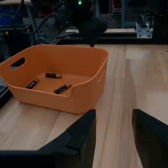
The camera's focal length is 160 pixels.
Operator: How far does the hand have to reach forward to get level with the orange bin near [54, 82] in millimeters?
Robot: 279 mm.
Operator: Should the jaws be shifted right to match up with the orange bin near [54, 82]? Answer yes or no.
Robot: No.
